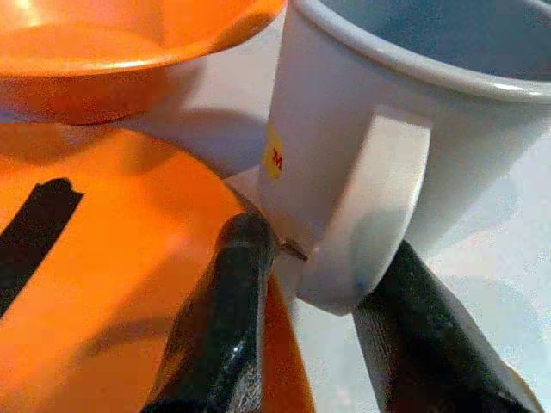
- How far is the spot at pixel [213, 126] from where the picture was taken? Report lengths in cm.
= 16.2
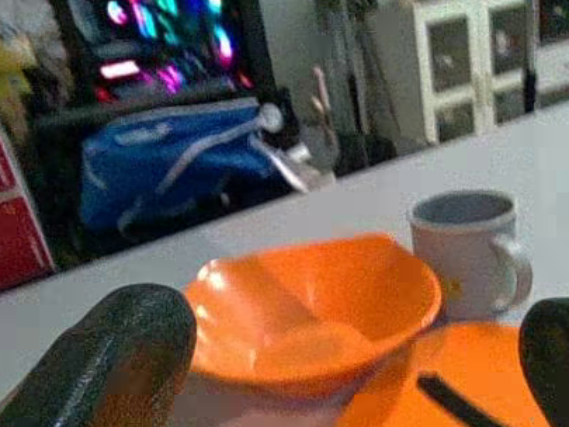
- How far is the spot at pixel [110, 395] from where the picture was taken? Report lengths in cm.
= 6.8
